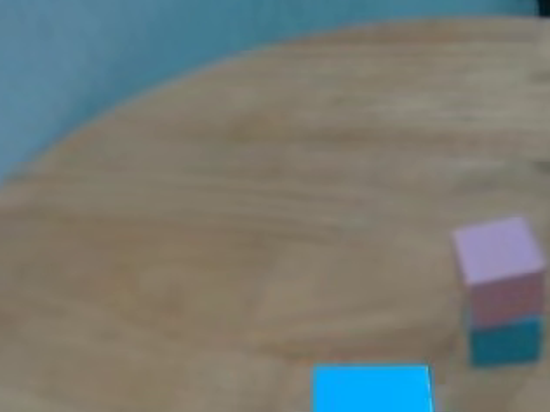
Side to side, the width of the pink block at pixel (502,261) is about 3.1 cm.
From where the picture was taken, the pink block at pixel (502,261) is about 26.3 cm away.
